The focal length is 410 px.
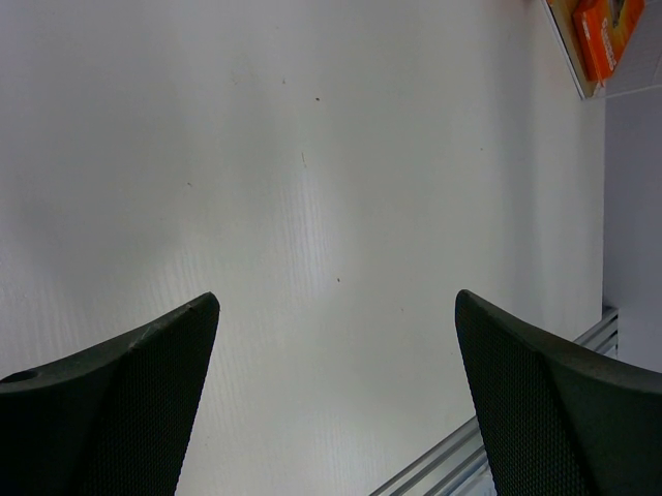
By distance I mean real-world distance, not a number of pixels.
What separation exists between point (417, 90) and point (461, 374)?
0.298m

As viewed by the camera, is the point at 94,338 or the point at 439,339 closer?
the point at 94,338

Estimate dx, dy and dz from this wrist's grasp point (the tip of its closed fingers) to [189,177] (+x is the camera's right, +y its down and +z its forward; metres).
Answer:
(-0.087, -0.062, 0.095)

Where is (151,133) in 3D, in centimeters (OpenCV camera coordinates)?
(-10.5, -6.6, 22.9)

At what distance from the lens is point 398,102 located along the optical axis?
0.348 m

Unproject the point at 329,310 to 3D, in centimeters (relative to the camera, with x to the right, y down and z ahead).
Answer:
(-0.6, 4.8, 31.9)

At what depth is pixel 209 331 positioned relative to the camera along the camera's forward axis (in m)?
0.138

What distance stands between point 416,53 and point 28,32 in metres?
0.281

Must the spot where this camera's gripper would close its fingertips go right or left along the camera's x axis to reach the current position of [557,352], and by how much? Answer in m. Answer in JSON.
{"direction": "right", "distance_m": 0.050}

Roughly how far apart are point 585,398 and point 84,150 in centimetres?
23.7

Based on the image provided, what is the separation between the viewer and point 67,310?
0.210 metres

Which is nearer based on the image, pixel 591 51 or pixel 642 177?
pixel 591 51

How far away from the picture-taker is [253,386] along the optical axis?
28.3 centimetres

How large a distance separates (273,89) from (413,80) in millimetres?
144

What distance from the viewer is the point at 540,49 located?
0.489 metres

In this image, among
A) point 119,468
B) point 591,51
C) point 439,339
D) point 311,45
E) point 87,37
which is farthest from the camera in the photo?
point 591,51

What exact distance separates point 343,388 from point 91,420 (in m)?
0.279

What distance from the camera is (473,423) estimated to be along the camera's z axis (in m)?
0.463

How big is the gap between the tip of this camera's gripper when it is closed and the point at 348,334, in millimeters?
191

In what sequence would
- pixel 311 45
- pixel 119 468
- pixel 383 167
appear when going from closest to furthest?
pixel 119 468, pixel 311 45, pixel 383 167

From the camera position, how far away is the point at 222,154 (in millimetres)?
255

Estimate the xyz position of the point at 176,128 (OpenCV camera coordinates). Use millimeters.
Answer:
(-94, -71, 236)

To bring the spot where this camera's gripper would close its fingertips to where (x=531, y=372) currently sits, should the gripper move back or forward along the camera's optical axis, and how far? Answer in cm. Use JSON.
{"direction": "back", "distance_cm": 6.0}

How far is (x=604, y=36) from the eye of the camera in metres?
0.516

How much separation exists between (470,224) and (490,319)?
33.1 cm

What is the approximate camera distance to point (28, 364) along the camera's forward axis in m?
0.202
